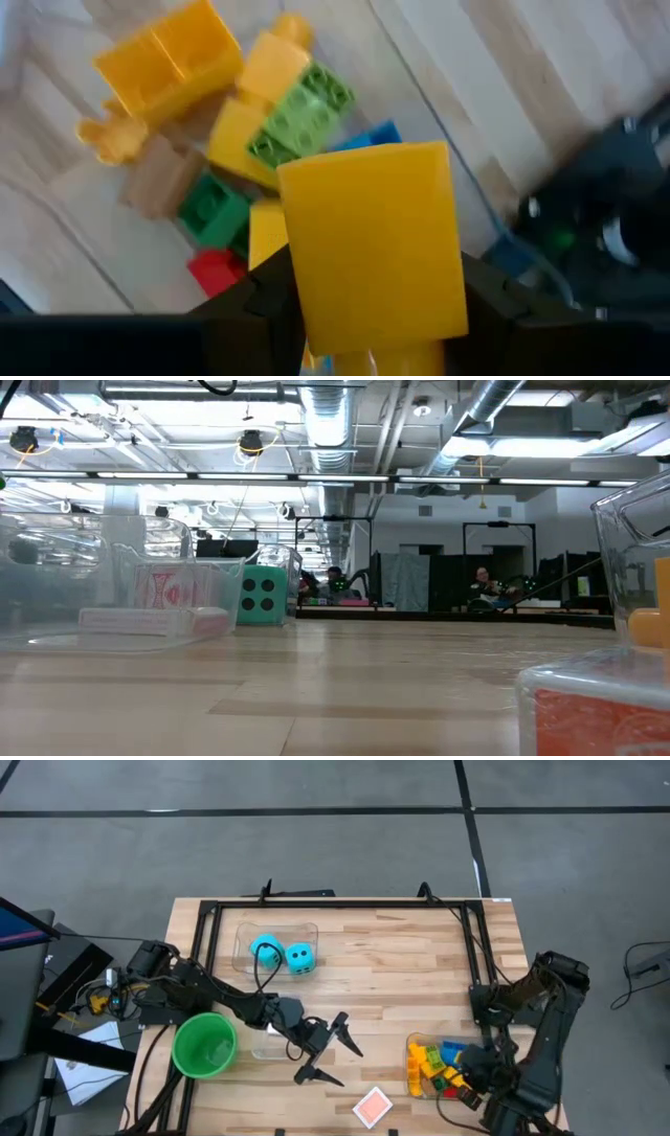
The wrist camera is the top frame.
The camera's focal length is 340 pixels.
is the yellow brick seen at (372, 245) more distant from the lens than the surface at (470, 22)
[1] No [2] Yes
[1] No
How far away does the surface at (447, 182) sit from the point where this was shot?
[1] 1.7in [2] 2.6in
[2] 2.6in
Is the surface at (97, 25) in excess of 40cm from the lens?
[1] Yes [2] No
[2] No
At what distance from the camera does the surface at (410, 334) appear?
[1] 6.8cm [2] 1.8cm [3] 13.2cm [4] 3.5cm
[1] 6.8cm
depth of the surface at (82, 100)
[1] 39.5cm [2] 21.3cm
[2] 21.3cm
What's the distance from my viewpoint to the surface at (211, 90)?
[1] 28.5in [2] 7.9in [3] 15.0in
[2] 7.9in
